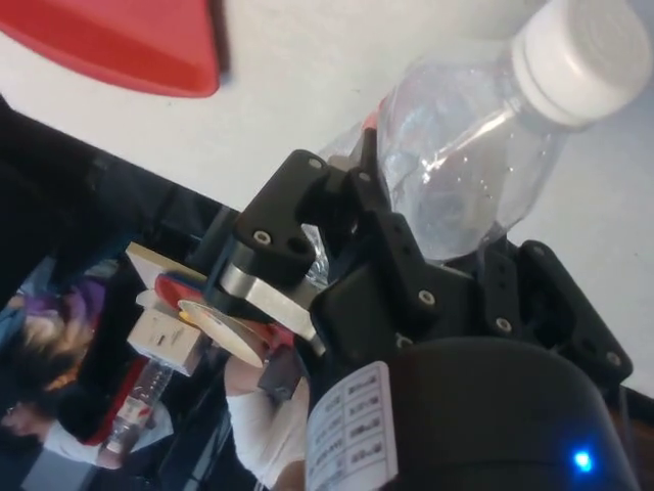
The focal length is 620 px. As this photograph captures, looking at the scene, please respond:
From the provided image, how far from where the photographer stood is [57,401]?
2.601 metres

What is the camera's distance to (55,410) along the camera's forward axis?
8.615 feet

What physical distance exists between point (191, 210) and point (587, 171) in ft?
4.490

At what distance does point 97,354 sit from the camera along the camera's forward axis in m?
2.636

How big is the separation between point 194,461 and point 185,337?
3.216 m

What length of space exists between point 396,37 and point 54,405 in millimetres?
2703

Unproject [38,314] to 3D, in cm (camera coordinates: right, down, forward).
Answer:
(-123.1, 24.5, 265.6)

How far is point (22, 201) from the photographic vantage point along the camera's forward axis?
1234 mm

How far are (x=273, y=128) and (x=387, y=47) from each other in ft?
0.515

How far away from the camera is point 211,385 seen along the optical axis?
172.43 inches

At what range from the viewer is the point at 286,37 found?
0.391 m

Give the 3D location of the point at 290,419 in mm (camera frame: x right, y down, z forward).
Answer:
(-115, 494, 1885)

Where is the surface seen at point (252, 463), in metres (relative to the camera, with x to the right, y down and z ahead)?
(-0.225, 0.615, 1.856)

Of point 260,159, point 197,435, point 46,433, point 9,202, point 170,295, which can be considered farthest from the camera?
point 197,435

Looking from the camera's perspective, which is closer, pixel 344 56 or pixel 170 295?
pixel 344 56

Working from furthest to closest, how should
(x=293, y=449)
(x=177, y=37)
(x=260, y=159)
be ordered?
(x=293, y=449) > (x=260, y=159) > (x=177, y=37)

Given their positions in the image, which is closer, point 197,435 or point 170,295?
point 170,295

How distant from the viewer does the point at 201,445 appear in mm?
4400

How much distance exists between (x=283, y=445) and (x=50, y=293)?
927 millimetres

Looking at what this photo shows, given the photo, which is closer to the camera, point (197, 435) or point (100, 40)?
point (100, 40)

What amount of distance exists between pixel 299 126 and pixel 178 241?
1.549 metres

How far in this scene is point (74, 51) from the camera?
1.546ft

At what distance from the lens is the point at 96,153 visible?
4.920 ft
